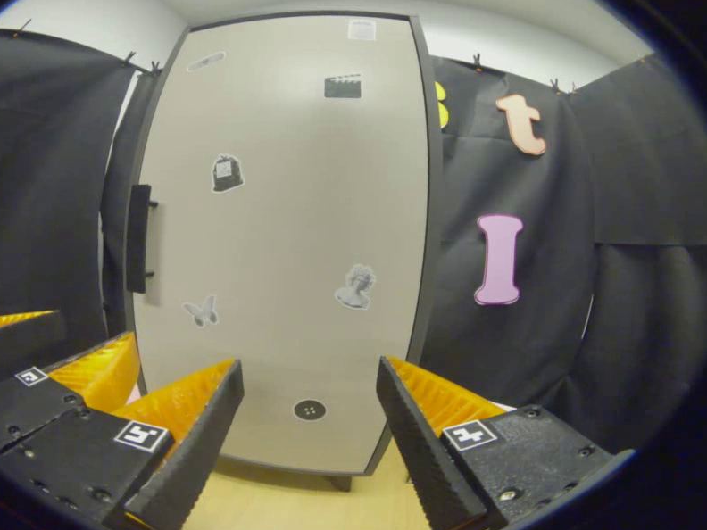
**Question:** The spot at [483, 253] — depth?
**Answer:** 72.4 cm from the camera.

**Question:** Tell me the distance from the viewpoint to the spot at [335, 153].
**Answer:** Roughly 27.9 cm.

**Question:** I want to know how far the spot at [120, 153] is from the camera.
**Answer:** The camera is 69.2 cm from the spot at [120, 153].

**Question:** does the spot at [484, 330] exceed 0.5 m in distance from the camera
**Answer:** Yes.

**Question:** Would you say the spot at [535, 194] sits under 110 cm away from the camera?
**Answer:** Yes.

